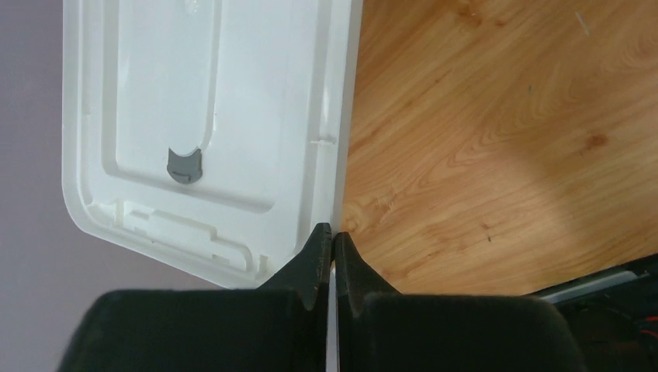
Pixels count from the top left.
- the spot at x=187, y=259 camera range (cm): 17.9
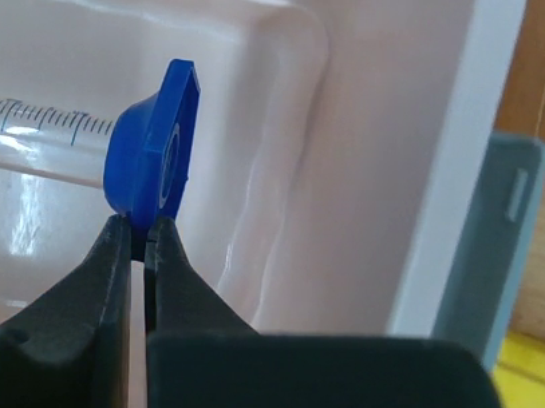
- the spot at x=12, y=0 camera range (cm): 24.8
